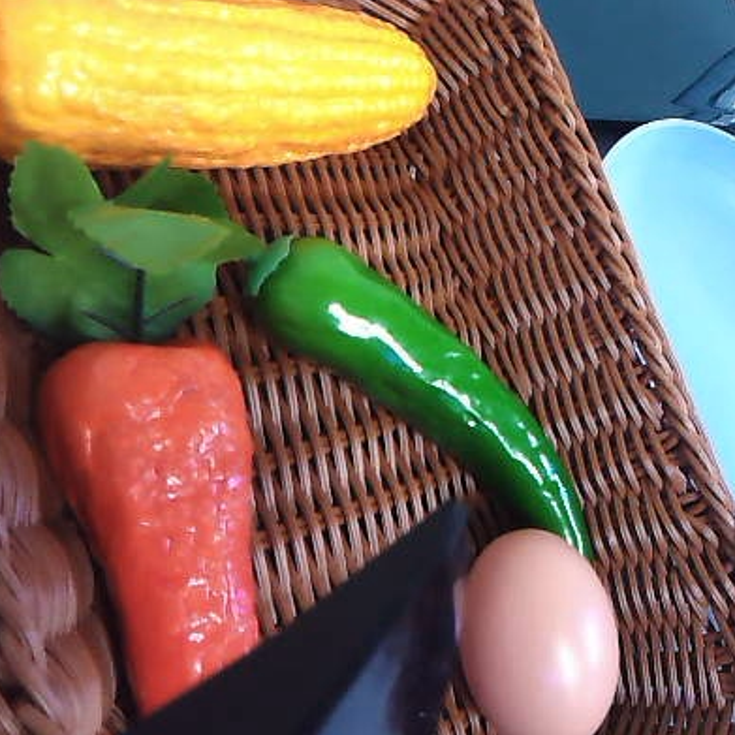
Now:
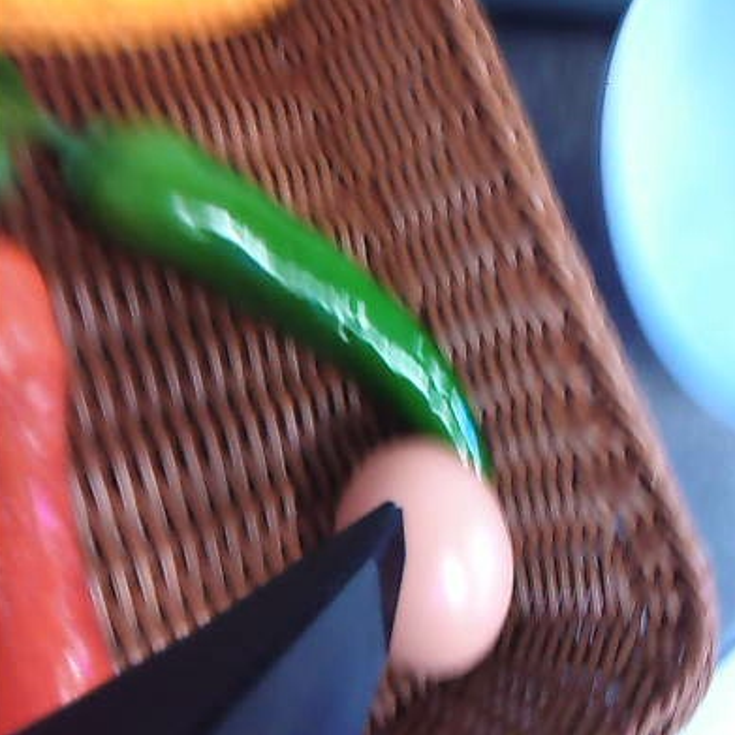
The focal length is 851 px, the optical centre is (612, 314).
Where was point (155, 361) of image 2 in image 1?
[301, 445]
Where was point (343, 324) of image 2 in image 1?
[465, 414]
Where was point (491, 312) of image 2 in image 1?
[594, 404]
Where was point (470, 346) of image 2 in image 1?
[575, 438]
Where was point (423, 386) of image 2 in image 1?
[536, 473]
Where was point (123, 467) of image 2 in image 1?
[272, 543]
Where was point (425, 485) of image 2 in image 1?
[539, 573]
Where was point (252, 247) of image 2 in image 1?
[396, 344]
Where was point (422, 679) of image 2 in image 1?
out of view
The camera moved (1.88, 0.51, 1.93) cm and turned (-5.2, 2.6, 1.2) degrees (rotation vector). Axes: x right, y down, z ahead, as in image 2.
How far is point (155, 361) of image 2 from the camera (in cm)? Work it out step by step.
Same point in image 1: (301, 445)
Lens distortion: small
With the camera's turn undone = (301, 445) rotated by (5.2, -2.6, -1.2) degrees = (262, 375)
Disparity in x = 262 - 155 = 107 px
Pixels from centre = 262 - 612 = -350 px
Depth = (focal length * move right - pixels from centre * move ahead) / disparity = (851 * 1.88 - (-350) * 1.93) / 107 = (1599.88 - (-675.5)) / 107 = 2275.38 / 107 = 21.3 cm
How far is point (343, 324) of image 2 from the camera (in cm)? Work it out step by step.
Same point in image 1: (465, 414)
Lens distortion: small
With the camera's turn undone = (465, 414) rotated by (5.2, -2.6, -1.2) degrees = (427, 340)
Disparity in x = 427 - 343 = 84 px
Pixels from centre = 427 - 612 = -185 px
Depth = (focal length * move right - pixels from centre * move ahead) / disparity = (851 * 1.88 - (-185) * 1.93) / 84 = (1599.88 - (-357.05)) / 84 = 1956.93 / 84 = 23.3 cm
